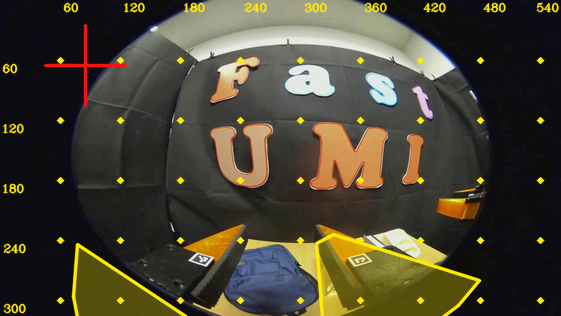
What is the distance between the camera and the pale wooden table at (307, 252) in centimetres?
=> about 57.5cm
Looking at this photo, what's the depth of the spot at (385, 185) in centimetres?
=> about 57.1cm
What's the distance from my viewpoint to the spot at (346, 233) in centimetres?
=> about 64.1cm
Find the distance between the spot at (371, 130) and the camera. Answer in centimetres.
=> about 55.1cm
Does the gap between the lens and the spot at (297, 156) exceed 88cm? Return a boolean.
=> false
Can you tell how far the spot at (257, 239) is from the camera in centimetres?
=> about 68.2cm
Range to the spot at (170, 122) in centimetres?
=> about 64.4cm
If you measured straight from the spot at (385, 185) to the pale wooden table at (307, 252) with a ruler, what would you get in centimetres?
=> about 57.0cm
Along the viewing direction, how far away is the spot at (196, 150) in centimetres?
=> about 65.4cm
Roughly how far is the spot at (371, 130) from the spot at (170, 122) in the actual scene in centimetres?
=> about 112.7cm
